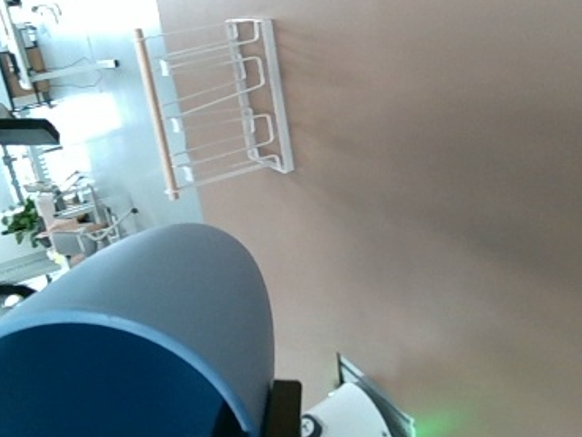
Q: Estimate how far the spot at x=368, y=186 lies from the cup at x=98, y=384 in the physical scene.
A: My estimate is 0.602 meters.
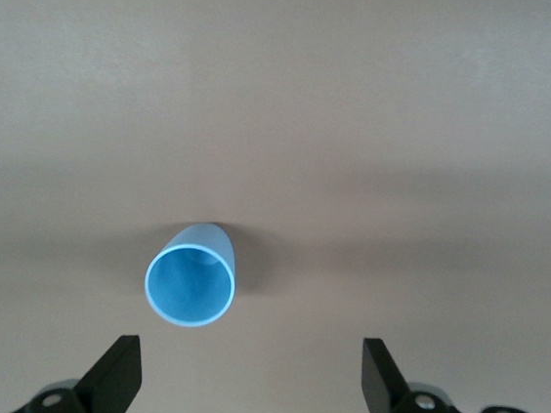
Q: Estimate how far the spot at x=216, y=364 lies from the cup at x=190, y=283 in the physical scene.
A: My estimate is 0.138 meters.
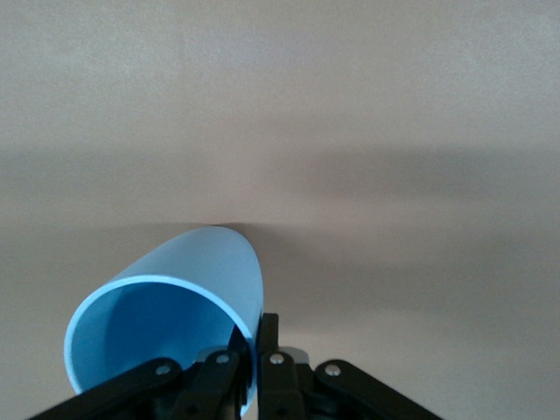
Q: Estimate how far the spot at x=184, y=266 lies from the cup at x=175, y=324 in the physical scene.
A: My estimate is 0.076 meters.
